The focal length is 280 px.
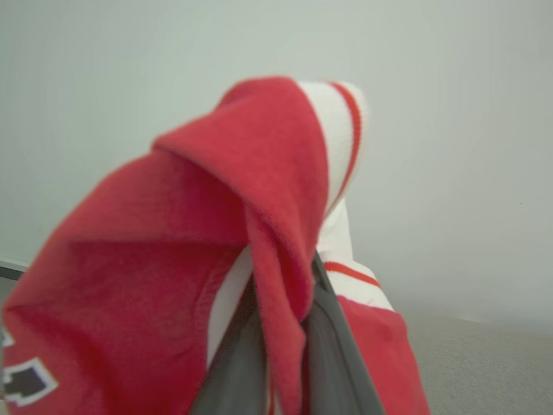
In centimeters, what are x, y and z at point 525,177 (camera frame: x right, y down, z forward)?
(51.7, -6.4, 54.7)

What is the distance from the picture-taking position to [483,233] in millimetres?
595

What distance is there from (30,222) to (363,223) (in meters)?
0.861

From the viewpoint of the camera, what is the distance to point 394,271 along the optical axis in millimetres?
658

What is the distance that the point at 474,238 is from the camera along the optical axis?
60.2 centimetres

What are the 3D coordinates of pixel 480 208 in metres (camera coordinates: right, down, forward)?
(0.442, 0.000, 0.580)

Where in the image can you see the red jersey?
(169, 242)

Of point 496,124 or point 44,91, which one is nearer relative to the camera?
point 496,124

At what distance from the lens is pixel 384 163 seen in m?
0.588

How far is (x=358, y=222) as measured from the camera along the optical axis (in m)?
0.634

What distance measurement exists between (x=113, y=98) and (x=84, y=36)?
0.128 metres

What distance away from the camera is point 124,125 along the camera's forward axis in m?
0.653

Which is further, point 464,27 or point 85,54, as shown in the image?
point 85,54

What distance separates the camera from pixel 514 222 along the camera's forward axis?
0.576 m

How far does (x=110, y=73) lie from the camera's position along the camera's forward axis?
0.624 metres

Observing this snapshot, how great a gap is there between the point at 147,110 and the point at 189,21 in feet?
0.644

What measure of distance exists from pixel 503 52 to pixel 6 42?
101.0 centimetres

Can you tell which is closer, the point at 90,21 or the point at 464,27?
the point at 464,27
